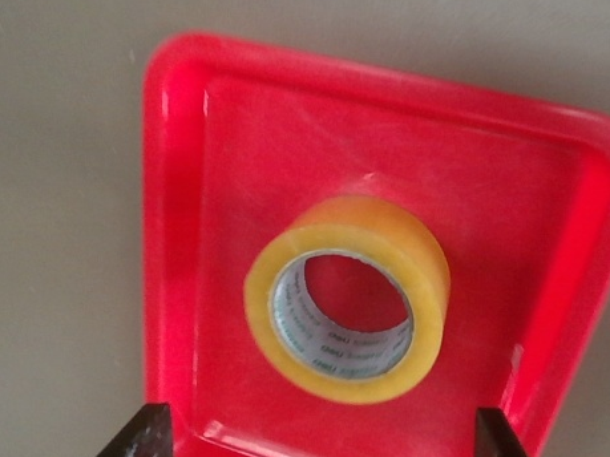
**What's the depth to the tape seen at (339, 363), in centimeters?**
31.1 centimeters

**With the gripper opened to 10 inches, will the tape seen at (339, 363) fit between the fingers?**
yes

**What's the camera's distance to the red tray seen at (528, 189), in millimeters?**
281 millimeters

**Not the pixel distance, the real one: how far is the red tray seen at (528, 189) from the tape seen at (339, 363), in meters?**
0.150 meters

